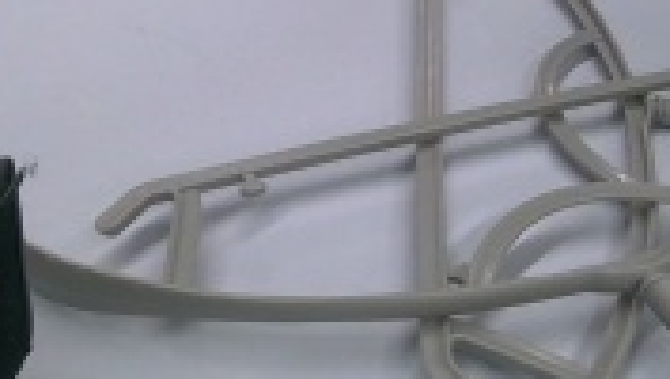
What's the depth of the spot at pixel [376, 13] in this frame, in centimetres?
43.6 cm
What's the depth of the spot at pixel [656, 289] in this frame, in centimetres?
28.2 cm
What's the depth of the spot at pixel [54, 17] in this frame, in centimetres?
41.7 cm
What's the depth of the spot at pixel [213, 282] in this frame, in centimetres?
30.2 cm
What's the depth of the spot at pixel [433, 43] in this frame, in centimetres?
40.7 cm
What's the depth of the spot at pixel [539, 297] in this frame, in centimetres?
29.0 cm
